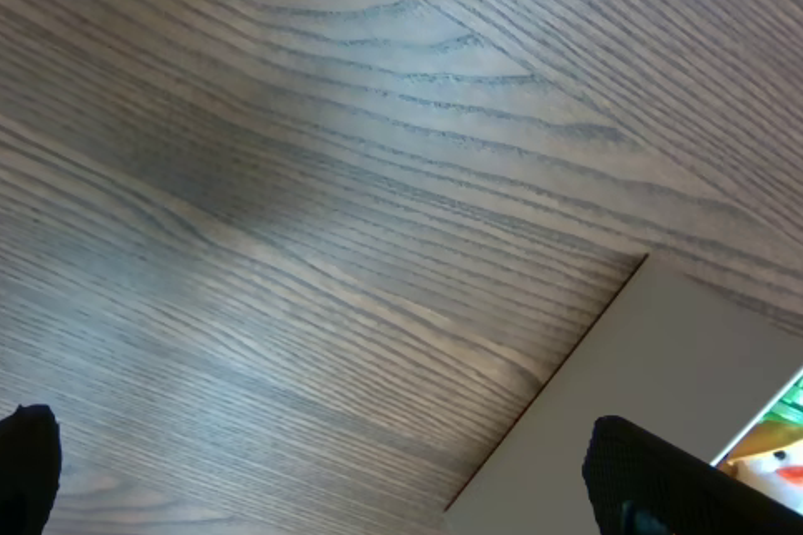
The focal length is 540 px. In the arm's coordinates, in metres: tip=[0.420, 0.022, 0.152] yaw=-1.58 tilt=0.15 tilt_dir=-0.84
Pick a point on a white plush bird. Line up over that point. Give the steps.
White plush bird: pixel (787, 459)
Going straight down, the gripper lands at: (285, 195)
Error right in the picture: about 0.256 m
Error up in the picture: about -0.134 m
Picture right, in the arm's axes = (cos(yaw), sin(yaw)) = (cos(-1.58), sin(-1.58)) = (-0.009, -1.000)
Picture up, in the arm's axes = (-sin(yaw), cos(yaw)) = (1.000, -0.009)
Move = error right * picture right + error up * picture up = 0.256 * (-0.009, -1.000) + (-0.134) * (1.000, -0.009) = (-0.136, -0.255) m
Goal = tip + move = (0.420, 0.022) + (-0.136, -0.255) = (0.284, -0.233) m
Distance to move = sqrt((-0.136)^2 + (-0.255)^2) = 0.289 m
Lined up already (within 0.02 m)? 0.289 >= 0.02, so no
